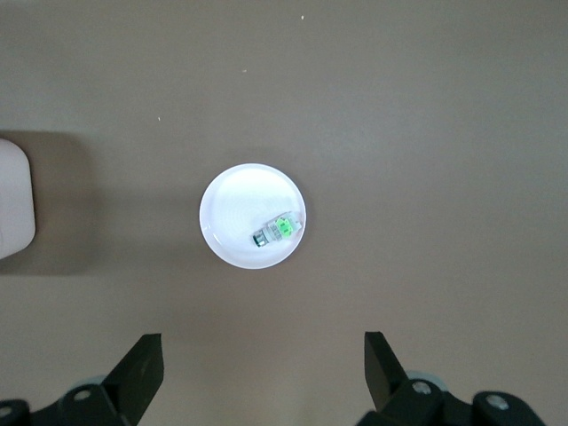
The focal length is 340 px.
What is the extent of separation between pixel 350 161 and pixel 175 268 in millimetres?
367

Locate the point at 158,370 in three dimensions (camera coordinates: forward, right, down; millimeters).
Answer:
(146, -55, 67)

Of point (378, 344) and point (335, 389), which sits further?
point (335, 389)

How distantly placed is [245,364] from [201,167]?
0.38 meters

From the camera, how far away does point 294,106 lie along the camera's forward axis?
1.918 ft

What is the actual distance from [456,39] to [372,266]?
16.26 inches

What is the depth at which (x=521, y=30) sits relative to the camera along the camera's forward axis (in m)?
0.57

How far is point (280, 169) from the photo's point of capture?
600 millimetres

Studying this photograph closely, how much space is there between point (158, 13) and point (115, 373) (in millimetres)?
610

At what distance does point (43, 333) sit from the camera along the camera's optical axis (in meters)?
0.64

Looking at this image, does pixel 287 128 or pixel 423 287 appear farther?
pixel 423 287

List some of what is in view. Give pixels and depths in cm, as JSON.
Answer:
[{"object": "box", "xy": [13, 195], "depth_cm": 54.3}]

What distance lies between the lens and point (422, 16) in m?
0.56

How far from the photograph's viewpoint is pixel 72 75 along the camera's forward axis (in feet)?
1.89

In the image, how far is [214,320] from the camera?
2.094 ft

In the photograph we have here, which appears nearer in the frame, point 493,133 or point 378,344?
point 378,344

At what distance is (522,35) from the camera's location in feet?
1.87

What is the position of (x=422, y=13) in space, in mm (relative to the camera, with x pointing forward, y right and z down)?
(564, 227, -333)
